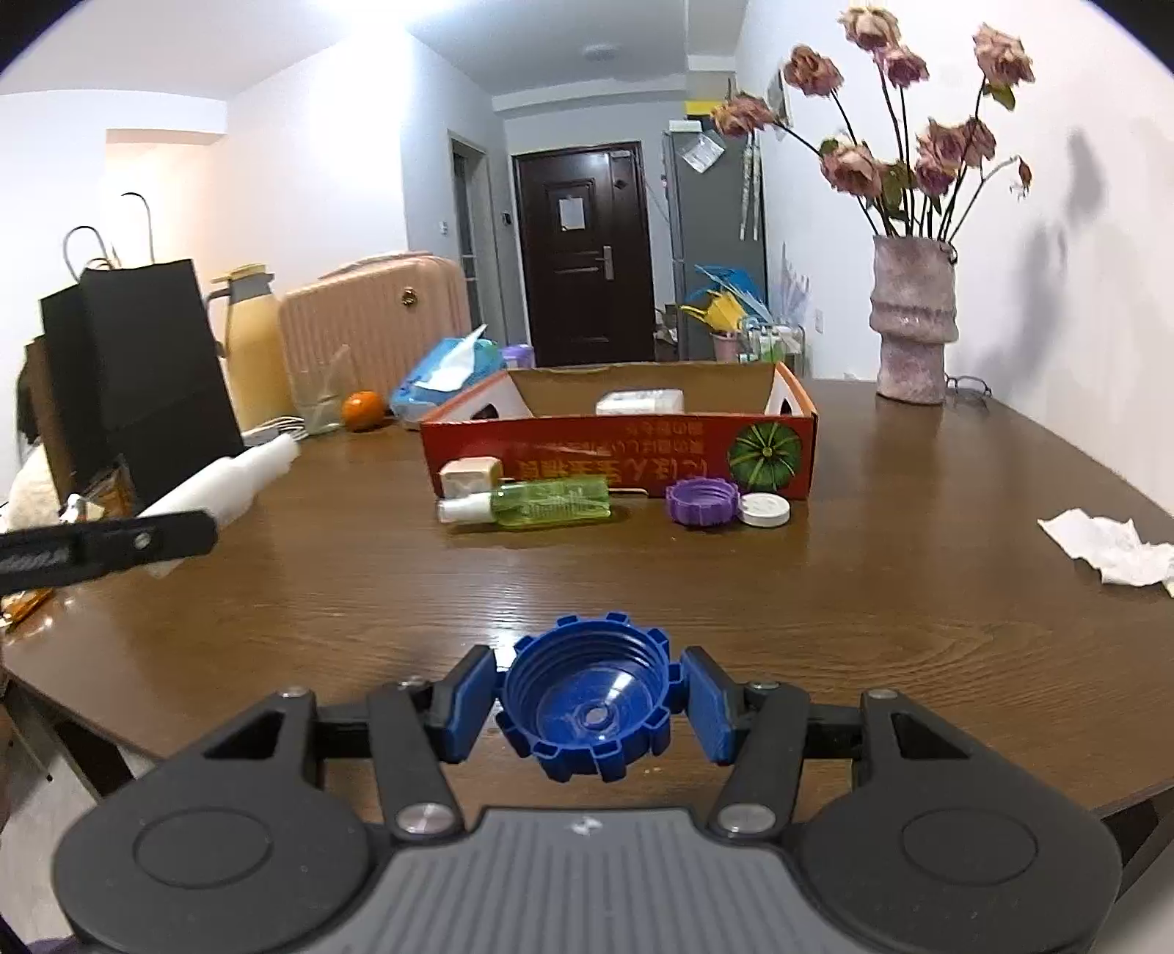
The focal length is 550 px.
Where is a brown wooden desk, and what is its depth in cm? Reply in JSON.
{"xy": [918, 558], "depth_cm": 32.0}
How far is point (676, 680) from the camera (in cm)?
12.7
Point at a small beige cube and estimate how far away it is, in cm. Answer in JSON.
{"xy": [472, 474], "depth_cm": 42.1}
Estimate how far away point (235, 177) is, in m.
2.43
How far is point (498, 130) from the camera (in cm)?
387.0
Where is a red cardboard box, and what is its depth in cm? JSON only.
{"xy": [624, 456], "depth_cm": 42.3}
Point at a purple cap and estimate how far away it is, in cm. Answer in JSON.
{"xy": [703, 502], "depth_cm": 38.6}
